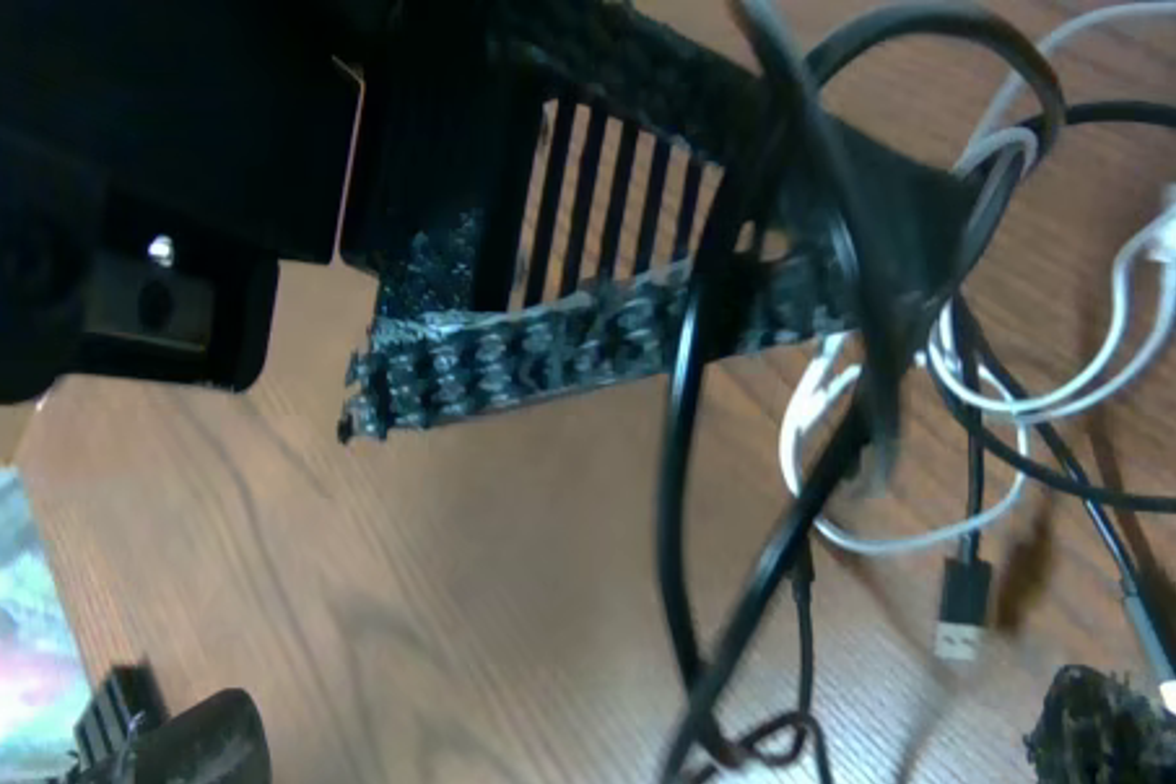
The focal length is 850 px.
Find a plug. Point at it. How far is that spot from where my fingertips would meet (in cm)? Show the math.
Where the fingertips would meet: pixel (626, 773), depth ≈ 9.5 cm
Plug: pixel (967, 575), depth ≈ 29.5 cm
Forward = object depth - fingertip depth = 29.5 - 9.5 = 20.0 cm
Right of the fingertips ≈ 11.9 cm
Down from the fingertips ≈ 0.4 cm
Total distance = √(forward² + right² + down²) = √(20.0² + 11.9² + 0.4²) = 23.3 cm
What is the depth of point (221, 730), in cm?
9.3
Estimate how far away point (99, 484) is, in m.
0.685
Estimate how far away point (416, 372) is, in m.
0.113
